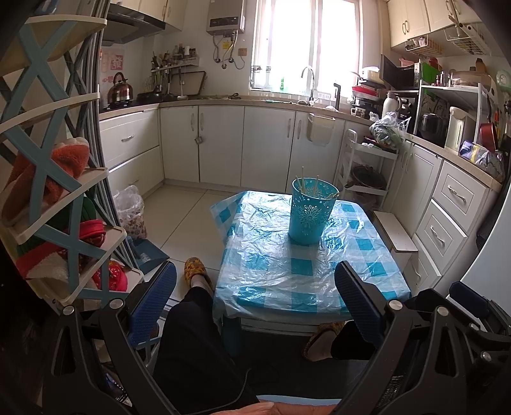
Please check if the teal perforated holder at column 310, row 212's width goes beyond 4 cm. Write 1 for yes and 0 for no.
1
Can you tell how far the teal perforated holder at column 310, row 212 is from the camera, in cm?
Roughly 48.3 cm.
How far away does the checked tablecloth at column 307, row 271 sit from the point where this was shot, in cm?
Roughly 45.0 cm.
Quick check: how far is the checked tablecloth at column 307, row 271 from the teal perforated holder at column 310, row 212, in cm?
Roughly 14.8 cm.
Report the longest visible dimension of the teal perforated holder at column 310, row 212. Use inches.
Roughly 7.7 in.
